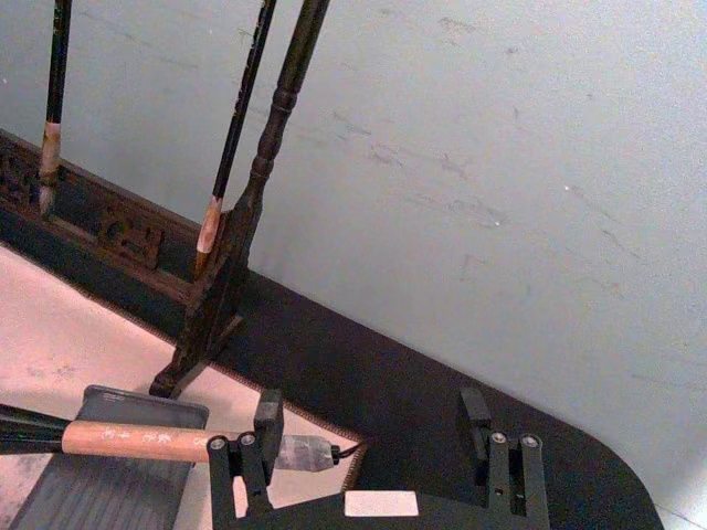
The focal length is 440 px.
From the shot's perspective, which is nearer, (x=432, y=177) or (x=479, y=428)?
(x=479, y=428)

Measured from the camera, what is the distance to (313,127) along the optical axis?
1.330ft

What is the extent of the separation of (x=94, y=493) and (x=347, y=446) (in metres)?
0.160

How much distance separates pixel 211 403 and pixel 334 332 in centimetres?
15.2

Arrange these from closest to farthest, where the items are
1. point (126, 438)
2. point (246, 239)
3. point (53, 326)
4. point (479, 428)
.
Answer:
point (479, 428) < point (126, 438) < point (246, 239) < point (53, 326)

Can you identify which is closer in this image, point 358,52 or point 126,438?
point 126,438

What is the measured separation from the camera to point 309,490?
0.874 ft

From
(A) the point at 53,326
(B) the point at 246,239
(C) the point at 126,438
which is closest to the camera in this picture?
(C) the point at 126,438

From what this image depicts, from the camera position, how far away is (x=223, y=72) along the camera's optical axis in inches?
16.14

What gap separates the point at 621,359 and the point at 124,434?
1.355ft

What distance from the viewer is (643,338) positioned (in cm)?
39.1

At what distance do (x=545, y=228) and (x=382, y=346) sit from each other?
18.7 centimetres

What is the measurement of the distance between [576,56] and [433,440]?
1.049ft

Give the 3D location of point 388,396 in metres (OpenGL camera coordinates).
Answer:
(0.032, -0.113, -0.373)

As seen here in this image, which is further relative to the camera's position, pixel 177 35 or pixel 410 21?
pixel 177 35

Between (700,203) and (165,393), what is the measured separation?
424mm

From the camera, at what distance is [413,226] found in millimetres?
412

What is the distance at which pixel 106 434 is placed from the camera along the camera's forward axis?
18.5cm

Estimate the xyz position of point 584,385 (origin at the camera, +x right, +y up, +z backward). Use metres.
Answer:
(0.228, -0.118, -0.422)

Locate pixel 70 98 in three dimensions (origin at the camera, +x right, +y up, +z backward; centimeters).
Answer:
(-30.4, 18.1, -46.6)

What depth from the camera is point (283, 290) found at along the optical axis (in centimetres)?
45.9

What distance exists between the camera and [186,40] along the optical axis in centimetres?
40.9

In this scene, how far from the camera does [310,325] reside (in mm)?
422
